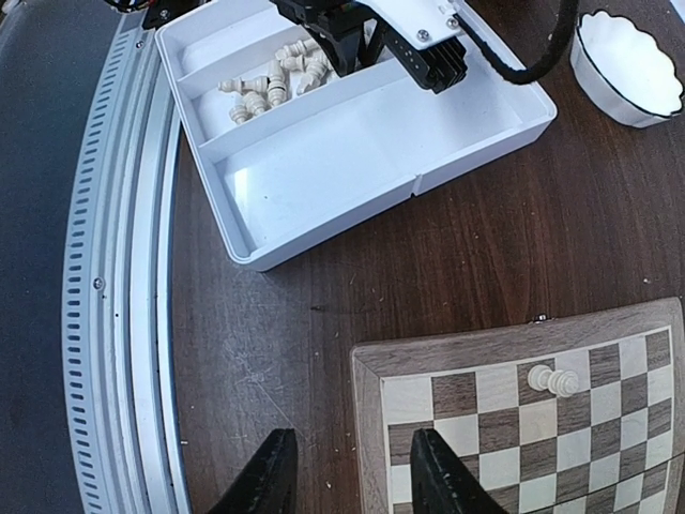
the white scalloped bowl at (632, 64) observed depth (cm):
28
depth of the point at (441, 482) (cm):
7
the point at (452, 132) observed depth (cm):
28
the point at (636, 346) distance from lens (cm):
22
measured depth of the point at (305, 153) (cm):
28
